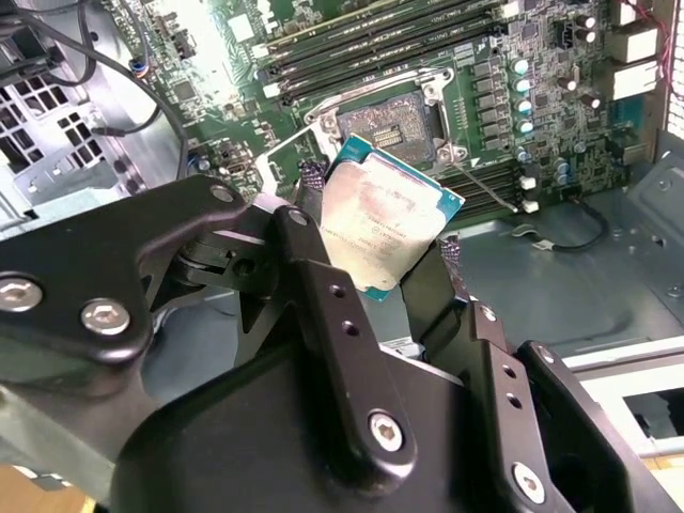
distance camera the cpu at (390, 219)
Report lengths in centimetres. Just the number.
14.3
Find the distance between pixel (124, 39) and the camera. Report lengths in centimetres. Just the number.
26.8
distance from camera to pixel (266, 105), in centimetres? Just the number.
28.8
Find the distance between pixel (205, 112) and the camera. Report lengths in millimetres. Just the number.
293
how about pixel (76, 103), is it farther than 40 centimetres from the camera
Nope.
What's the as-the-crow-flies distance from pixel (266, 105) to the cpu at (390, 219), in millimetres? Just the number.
183
